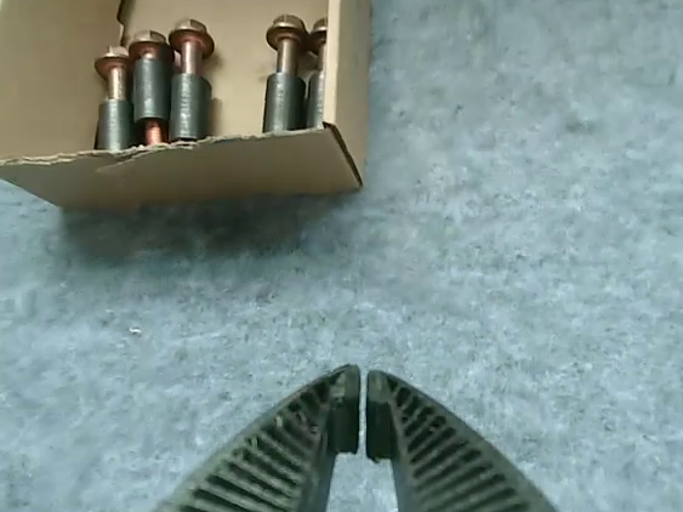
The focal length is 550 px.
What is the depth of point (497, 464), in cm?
9.4
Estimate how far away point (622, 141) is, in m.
0.227
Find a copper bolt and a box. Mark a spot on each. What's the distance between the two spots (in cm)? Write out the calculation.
Copper bolt: pixel (112, 66), depth ≈ 26.5 cm
Box: pixel (57, 27), depth ≈ 27.0 cm
Gap across the image ≈ 3.8 cm
Depth gap = 27.0 − 26.5 = 0.5 cm
Total distance = √(gap across the image² + depth gap²) = √(3.8² + 0.5²) = 3.8 cm
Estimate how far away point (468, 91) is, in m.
0.246
